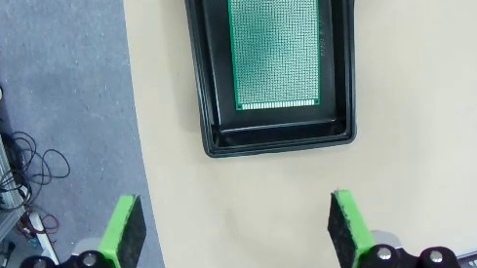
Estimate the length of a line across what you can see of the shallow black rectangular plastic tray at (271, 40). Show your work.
Real size: about 13.4 cm
Opposite edges: (192, 48), (352, 33)
Size in pixels = sqrt((352 - 192)^2 + (48 - 33)^2) = 161 px
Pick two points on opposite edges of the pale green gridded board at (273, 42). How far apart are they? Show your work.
Real size: about 7.8 cm
Opposite edges: (231, 45), (318, 40)
Size in pixels = sqrt((318 - 231)^2 + (45 - 40)^2) = 87 px
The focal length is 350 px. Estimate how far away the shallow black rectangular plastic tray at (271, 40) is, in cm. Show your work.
Distance = focal length * real size / size in pixels = 350 * 13.4 / 161 = 29.1 cm
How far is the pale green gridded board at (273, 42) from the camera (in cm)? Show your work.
Distance = focal length * real size / size in pixels = 350 * 7.8 / 87 = 31.4 cm
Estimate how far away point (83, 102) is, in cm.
127.4
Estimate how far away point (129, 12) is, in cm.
30.7
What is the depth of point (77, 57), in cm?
121.8
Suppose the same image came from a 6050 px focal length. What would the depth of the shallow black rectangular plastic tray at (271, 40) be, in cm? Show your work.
Distance = focal length * real size / size in pixels = 6050 * 13.4 / 161 = 503.5 cm
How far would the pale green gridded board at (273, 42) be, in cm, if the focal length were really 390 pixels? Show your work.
Distance = focal length * real size / size in pixels = 390 * 7.8 / 87 = 35.0 cm
